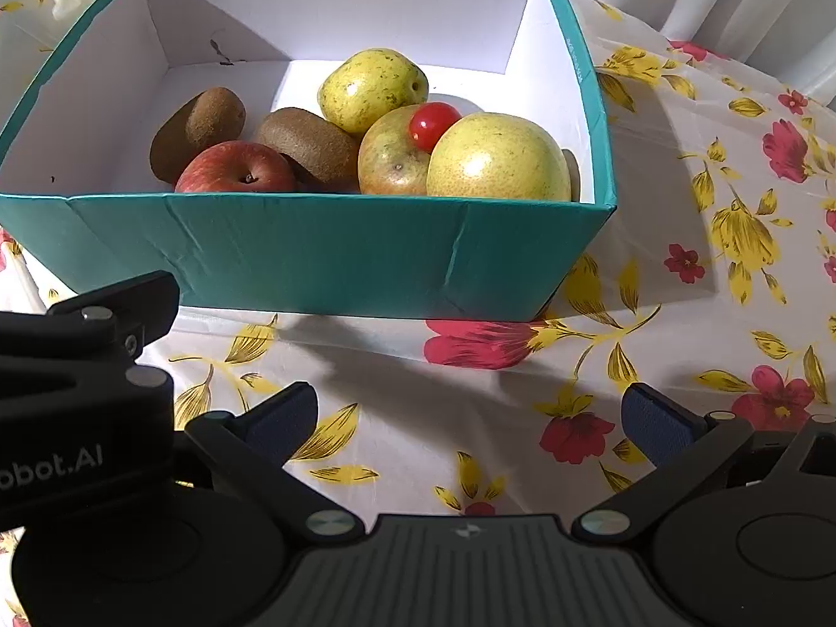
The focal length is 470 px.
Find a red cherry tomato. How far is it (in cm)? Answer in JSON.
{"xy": [428, 124], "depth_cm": 20.7}
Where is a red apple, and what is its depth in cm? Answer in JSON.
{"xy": [234, 165], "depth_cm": 20.6}
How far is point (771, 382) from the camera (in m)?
0.259
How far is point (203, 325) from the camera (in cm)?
21.9
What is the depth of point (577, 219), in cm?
15.9
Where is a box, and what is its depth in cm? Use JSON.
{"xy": [262, 19], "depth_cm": 27.6}
